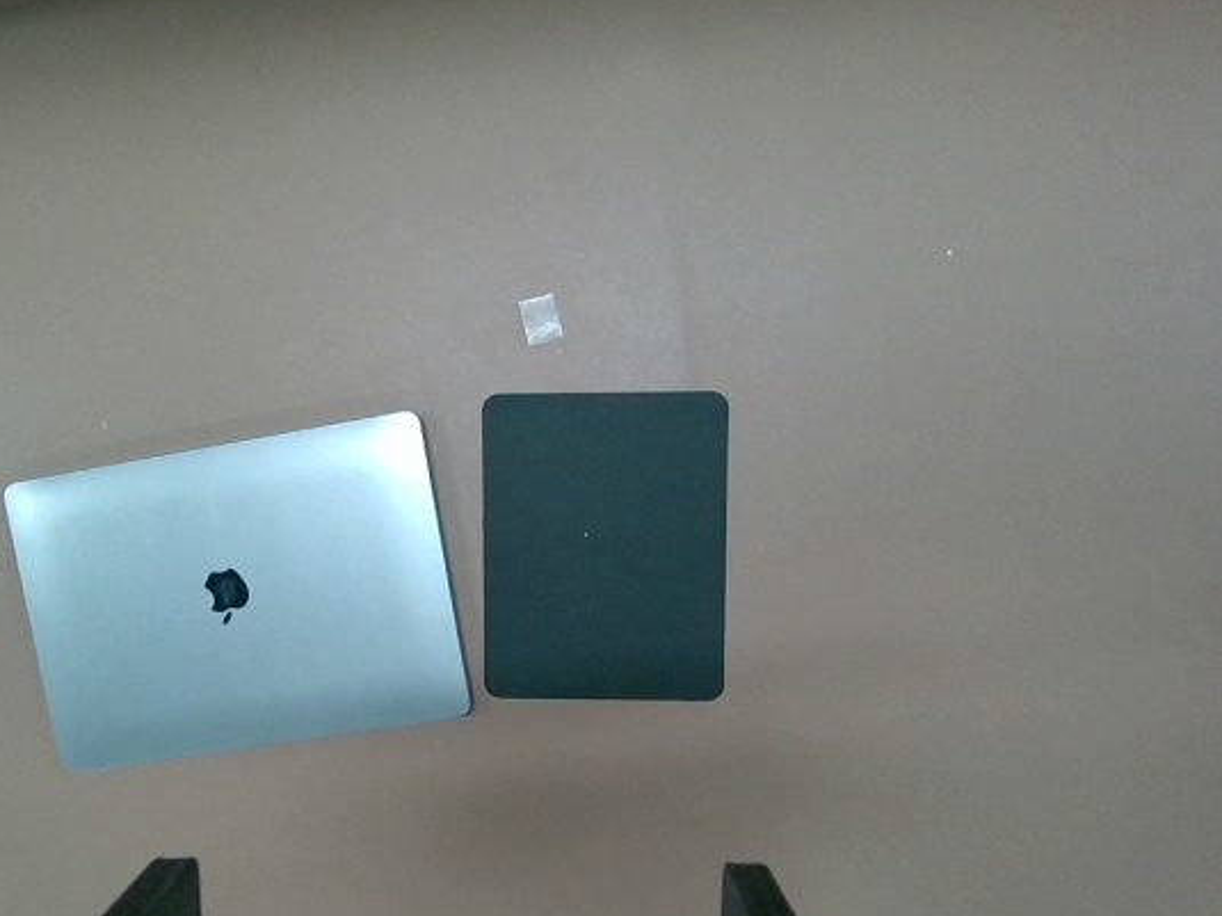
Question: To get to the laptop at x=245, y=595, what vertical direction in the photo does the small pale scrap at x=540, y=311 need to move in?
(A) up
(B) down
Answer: (B) down

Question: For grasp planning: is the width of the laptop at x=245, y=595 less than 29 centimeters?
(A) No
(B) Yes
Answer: (B) Yes

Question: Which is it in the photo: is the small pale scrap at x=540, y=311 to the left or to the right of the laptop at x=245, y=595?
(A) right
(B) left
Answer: (A) right

